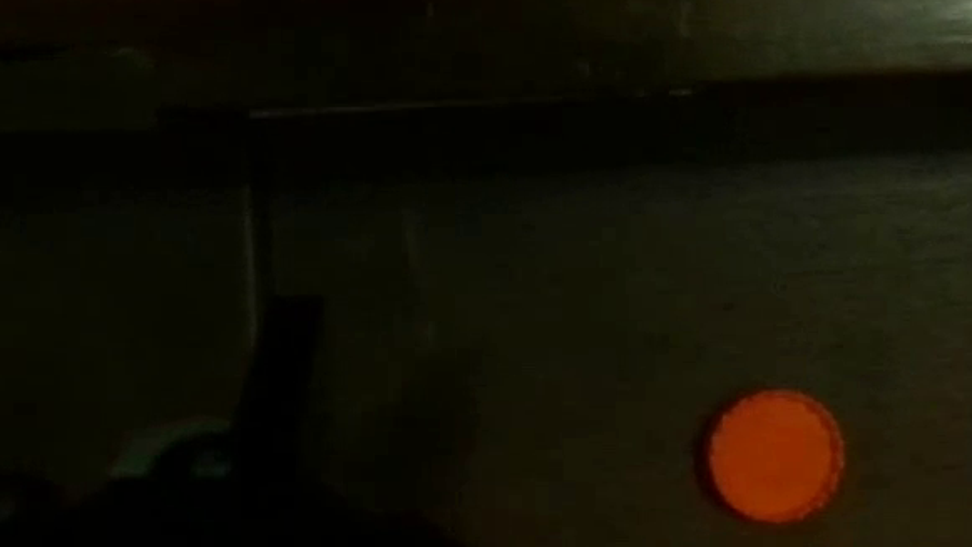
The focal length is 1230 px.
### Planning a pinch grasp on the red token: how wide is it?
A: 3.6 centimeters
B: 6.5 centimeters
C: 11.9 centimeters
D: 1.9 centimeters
A

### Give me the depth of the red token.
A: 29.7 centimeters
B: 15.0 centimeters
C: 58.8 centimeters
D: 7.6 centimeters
A

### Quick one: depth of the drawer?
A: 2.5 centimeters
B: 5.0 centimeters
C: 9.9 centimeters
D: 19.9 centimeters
D

